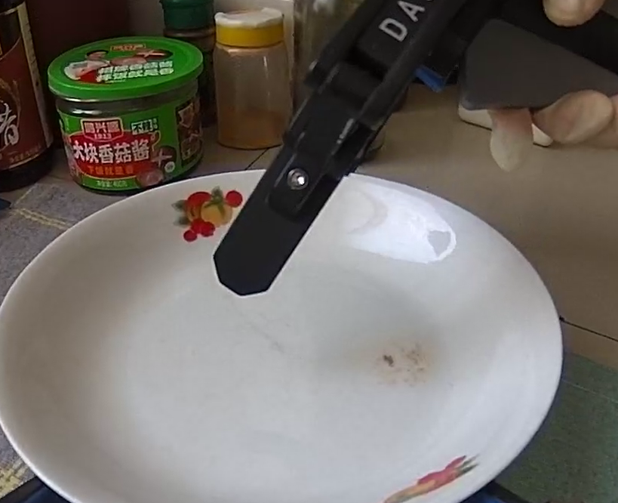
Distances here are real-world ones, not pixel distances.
Calculate the distance from point [401, 417] to point [388, 452].
0.013 m.
In the actual world, point [127, 477] is how far from point [527, 417]?
0.100 m.
What distance separates point [511, 362] from the camera?
0.151 m.
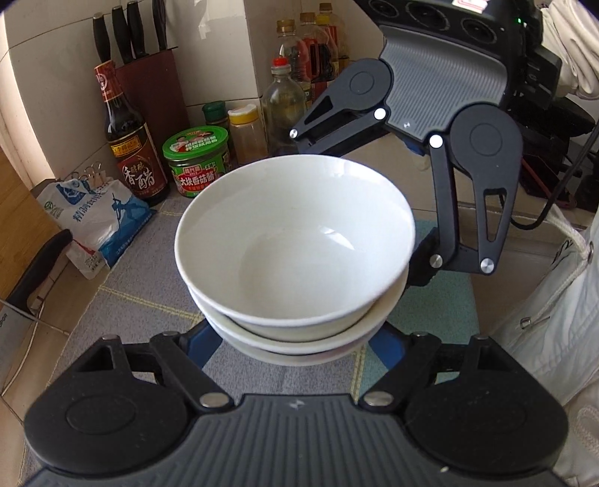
Calculate the distance from point [384, 259] to point [178, 104].
0.454 m.
In the actual world, point [435, 74] is how far from point [433, 52]?
0.015 m.
What distance separates point [119, 205] from the camera?
0.327 m.
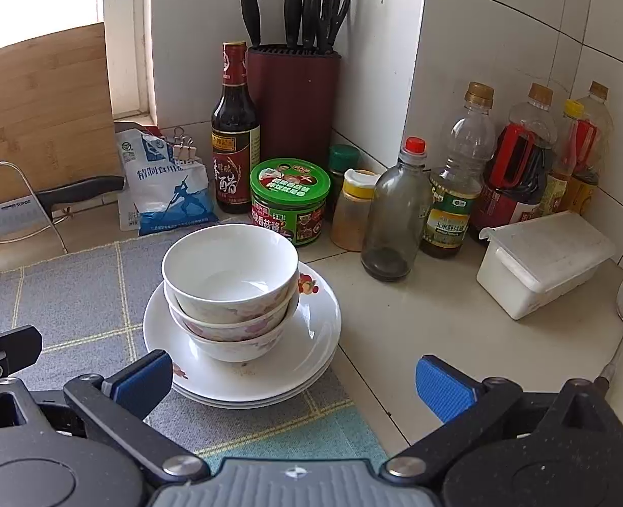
Calculate the distance from point [191, 136] to point [546, 145].
0.532 m.
In the actual world, point [159, 199] is how far from point [477, 256]?
0.453 m.
What distance separates point [477, 256] from the camera?
0.517 m.
